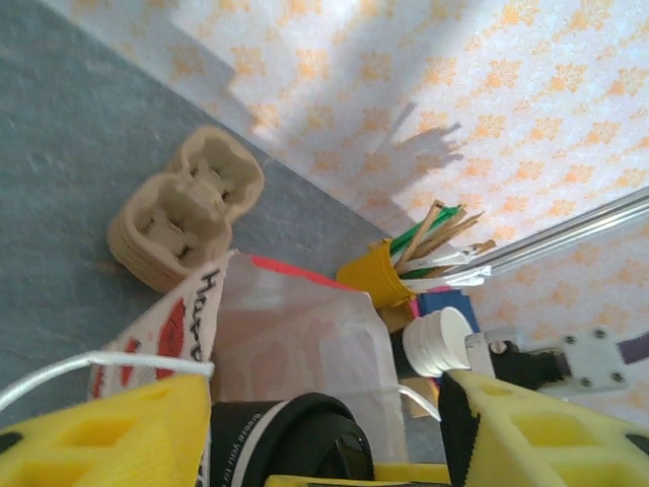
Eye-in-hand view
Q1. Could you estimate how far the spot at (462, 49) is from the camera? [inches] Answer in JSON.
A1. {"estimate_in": 22}

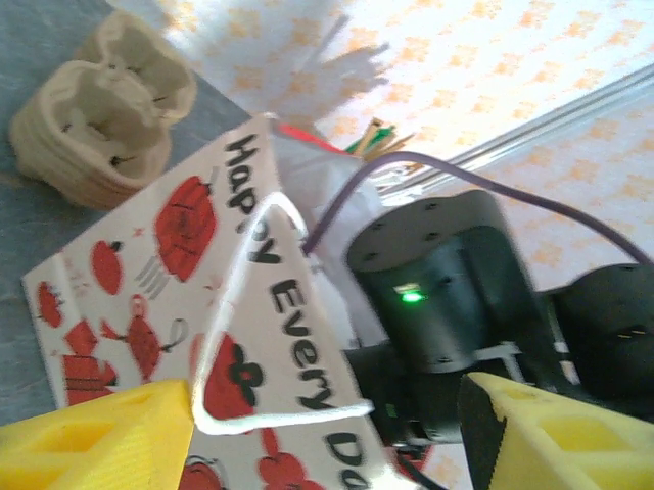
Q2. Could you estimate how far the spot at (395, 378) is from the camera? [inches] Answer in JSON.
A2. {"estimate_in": 8}

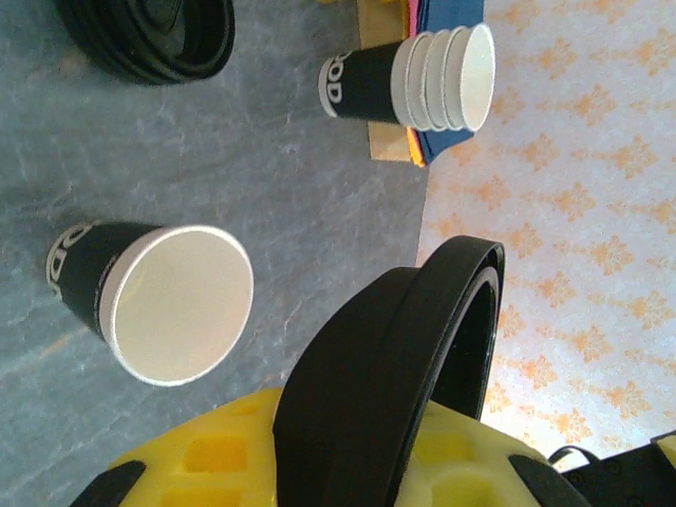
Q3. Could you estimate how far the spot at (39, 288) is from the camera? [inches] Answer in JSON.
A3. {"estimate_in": 10}

